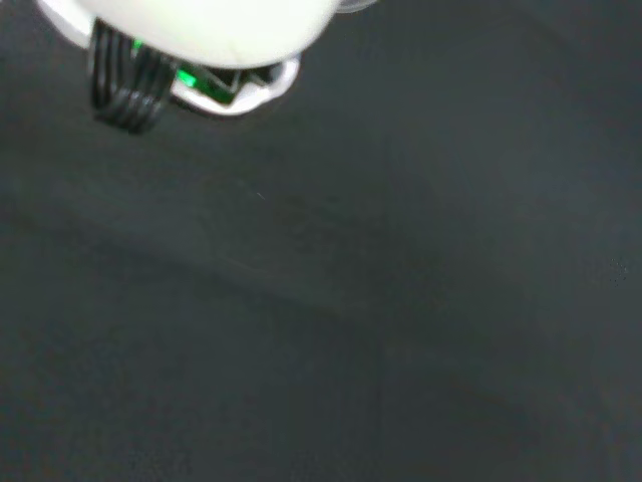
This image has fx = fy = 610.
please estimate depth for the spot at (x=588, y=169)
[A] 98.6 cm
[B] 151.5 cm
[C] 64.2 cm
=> [C] 64.2 cm
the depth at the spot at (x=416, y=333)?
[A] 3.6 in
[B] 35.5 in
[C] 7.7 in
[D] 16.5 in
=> [D] 16.5 in
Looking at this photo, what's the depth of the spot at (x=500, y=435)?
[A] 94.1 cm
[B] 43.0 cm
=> [B] 43.0 cm
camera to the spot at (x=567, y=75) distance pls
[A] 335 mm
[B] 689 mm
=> [B] 689 mm
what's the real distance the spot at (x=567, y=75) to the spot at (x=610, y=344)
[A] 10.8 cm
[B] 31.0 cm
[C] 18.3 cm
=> [B] 31.0 cm
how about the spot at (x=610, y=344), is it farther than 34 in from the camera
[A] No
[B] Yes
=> [A] No
